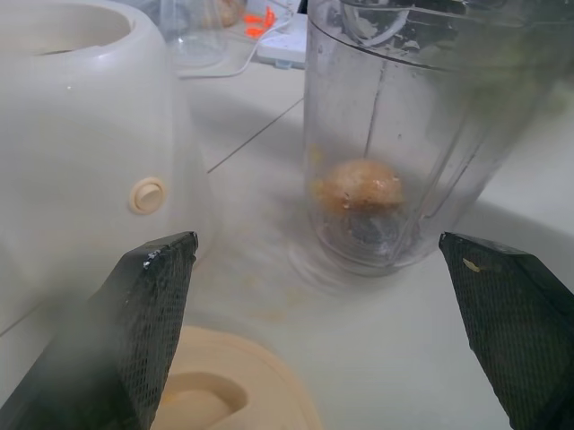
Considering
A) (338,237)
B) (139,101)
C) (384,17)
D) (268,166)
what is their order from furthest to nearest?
(268,166), (338,237), (139,101), (384,17)

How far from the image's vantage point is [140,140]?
0.177m

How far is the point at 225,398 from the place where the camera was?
0.577 ft

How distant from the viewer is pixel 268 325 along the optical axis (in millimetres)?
224

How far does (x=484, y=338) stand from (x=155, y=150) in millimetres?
169

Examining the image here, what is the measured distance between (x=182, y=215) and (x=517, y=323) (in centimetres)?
19.1

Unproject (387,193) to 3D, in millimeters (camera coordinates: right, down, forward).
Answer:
(56, -12, 196)

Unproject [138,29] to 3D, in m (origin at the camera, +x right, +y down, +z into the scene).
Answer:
(-0.076, -0.096, 0.180)

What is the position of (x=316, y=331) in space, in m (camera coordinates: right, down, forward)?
(0.019, 0.073, 0.223)

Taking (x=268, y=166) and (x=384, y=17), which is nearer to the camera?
(x=384, y=17)

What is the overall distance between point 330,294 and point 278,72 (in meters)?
0.380

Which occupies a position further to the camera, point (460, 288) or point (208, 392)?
point (208, 392)

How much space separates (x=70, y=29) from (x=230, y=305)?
0.193 m

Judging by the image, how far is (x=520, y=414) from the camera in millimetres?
67

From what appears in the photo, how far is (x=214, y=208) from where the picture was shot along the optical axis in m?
0.301

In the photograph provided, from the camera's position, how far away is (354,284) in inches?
9.87

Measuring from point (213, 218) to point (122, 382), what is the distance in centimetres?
21.4

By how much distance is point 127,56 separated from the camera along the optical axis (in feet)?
0.532

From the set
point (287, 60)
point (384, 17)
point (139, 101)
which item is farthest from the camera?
point (287, 60)

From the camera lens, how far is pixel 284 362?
205 millimetres

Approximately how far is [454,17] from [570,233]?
0.887ft

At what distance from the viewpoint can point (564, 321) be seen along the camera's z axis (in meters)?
0.058

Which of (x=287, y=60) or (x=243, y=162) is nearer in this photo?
(x=243, y=162)
